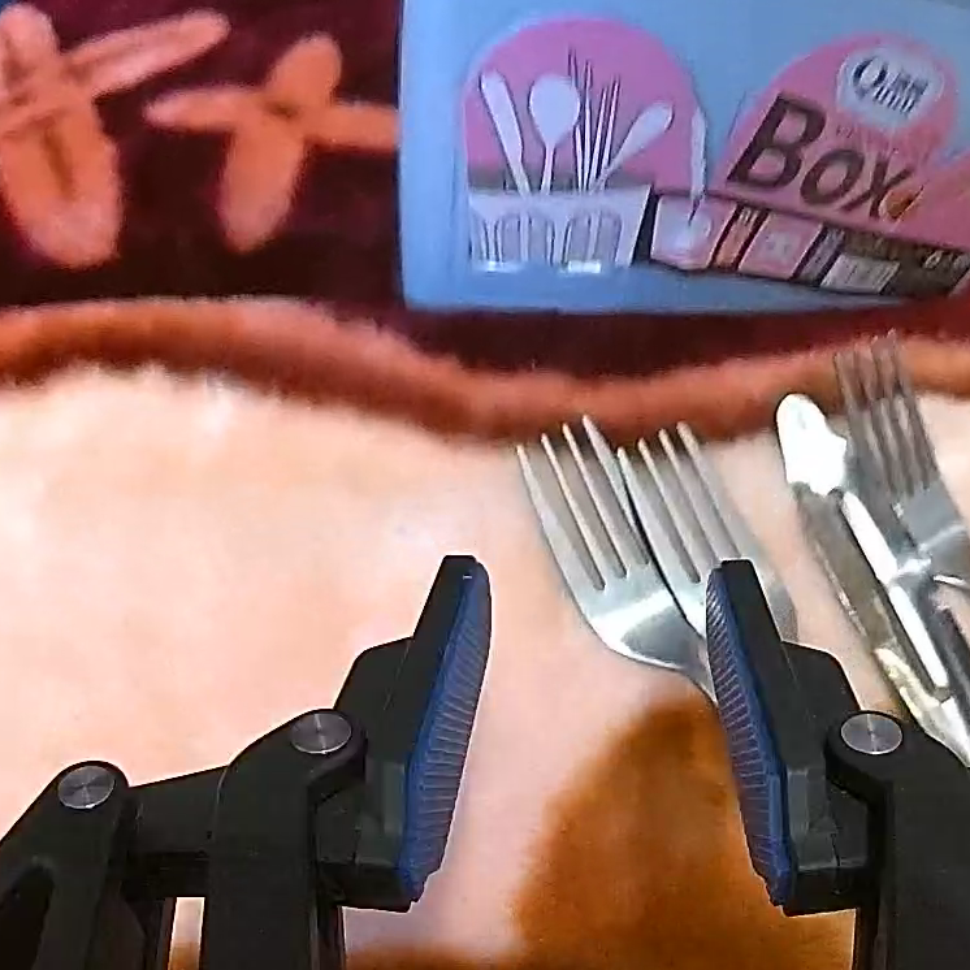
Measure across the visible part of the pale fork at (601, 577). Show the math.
Real size ≈ 1.9 cm
Opposite edges: (570, 592), (649, 555)
Size in the image = sqrt((649 - 570)^2 + (592 - 555)^2) = 87 px
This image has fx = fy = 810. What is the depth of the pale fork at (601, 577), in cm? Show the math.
Distance from the camera = focal length * real size / size in the image = 810 * 1.9 / 87 = 17.7 cm
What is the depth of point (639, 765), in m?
0.14
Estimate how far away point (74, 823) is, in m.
0.06
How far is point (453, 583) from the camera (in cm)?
11.1
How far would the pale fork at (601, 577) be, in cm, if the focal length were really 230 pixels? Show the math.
Distance from the camera = focal length * real size / size in the image = 230 * 1.9 / 87 = 5.0 cm
